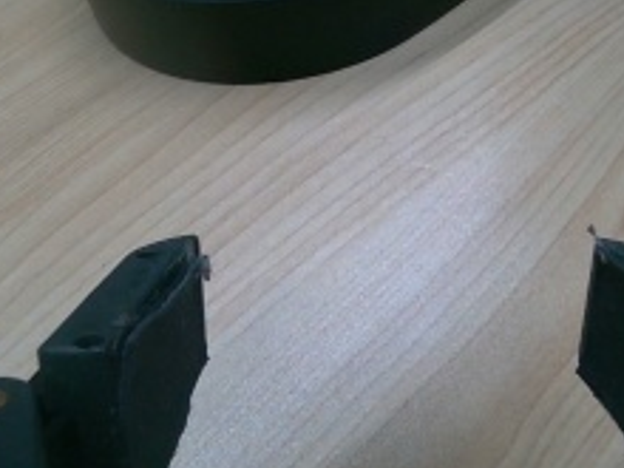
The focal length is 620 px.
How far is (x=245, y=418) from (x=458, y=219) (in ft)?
0.244

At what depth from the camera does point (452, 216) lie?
0.536ft

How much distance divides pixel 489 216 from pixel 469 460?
0.064 metres

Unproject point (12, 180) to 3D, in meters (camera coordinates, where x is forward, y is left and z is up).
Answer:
(0.194, 0.092, 0.017)

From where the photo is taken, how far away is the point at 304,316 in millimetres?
152

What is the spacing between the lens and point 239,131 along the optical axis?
193 millimetres

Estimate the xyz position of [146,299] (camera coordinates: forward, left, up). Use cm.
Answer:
(8.2, 2.2, -0.9)

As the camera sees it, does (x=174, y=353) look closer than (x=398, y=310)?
Yes

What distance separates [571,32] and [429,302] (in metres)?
0.112

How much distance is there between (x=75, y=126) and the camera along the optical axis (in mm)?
205

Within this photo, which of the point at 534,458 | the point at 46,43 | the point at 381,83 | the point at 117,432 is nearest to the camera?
the point at 117,432

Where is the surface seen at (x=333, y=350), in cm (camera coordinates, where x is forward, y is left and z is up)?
(14.6, -0.5, -2.8)

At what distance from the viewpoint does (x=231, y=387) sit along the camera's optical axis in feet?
0.473

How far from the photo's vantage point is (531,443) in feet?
0.417

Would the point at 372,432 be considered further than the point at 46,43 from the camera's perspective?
No

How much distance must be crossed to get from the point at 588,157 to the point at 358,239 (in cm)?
6.9

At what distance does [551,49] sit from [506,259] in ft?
0.273

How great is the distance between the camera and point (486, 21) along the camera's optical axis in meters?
0.209

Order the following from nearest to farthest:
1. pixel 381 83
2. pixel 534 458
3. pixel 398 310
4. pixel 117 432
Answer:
pixel 117 432, pixel 534 458, pixel 398 310, pixel 381 83

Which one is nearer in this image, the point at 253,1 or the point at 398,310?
the point at 398,310

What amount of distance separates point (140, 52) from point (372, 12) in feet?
0.263

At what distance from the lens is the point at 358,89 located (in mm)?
197

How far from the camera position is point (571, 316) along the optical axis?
14.3 centimetres
